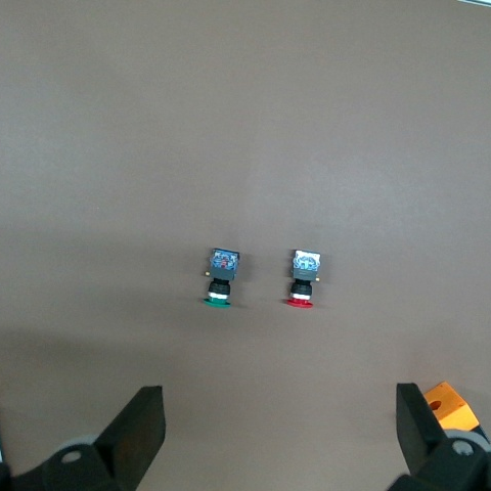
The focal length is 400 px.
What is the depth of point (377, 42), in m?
0.544
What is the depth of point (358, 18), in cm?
54.1
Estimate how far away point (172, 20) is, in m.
0.532
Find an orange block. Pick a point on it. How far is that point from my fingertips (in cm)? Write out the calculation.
Where the fingertips would meet: at (280, 391), depth ≈ 16.4 cm
Orange block: at (452, 411), depth ≈ 51.3 cm
Forward = object depth − fingertip depth = 51.3 − 16.4 = 34.9 cm
Right of the fingertips ≈ 20.2 cm
Down from the fingertips ≈ 15.5 cm
Distance = √(forward² + right² + down²) = √(34.9² + 20.2² + 15.5²) = 43.2 cm
